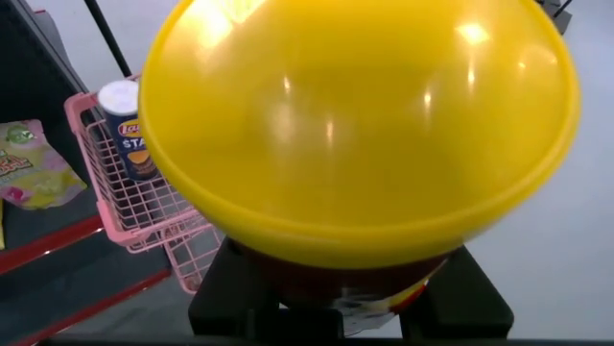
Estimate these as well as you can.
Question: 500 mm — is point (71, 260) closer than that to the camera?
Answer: No

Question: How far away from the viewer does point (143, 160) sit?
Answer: 575 mm

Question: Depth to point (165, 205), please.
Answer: 633 mm

